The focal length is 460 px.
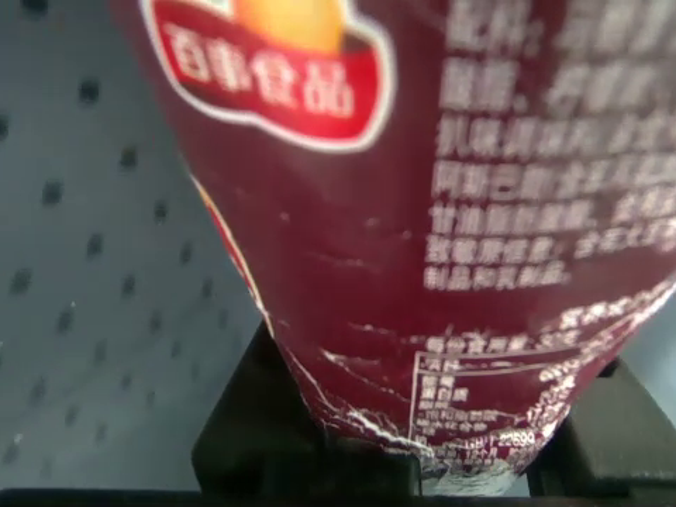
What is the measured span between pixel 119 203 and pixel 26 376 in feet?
0.256

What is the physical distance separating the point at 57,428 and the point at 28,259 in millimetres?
94

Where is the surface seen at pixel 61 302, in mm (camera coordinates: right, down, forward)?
(-95, 17, 166)

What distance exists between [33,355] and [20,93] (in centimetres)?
9.6

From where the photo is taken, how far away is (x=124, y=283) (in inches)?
6.97

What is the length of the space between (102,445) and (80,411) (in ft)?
0.104

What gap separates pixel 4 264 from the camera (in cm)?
14.5

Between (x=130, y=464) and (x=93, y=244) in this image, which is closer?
(x=93, y=244)

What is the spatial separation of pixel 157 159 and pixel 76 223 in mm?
31

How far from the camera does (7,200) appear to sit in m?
0.135

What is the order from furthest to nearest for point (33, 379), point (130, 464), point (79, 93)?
point (130, 464)
point (33, 379)
point (79, 93)

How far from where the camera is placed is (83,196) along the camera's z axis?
0.480 feet

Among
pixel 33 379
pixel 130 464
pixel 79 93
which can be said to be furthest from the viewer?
pixel 130 464

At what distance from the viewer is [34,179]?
0.443ft

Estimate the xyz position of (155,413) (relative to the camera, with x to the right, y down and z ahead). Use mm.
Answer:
(-91, 80, 237)

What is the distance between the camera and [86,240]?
0.513 ft

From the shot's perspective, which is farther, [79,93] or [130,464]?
[130,464]

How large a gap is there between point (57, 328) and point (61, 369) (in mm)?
23

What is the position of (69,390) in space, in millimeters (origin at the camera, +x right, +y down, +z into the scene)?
(-108, 56, 195)

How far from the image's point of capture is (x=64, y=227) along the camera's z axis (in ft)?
0.487

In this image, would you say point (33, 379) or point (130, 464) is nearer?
point (33, 379)

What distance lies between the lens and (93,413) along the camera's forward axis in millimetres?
211

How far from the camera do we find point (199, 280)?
0.200 meters
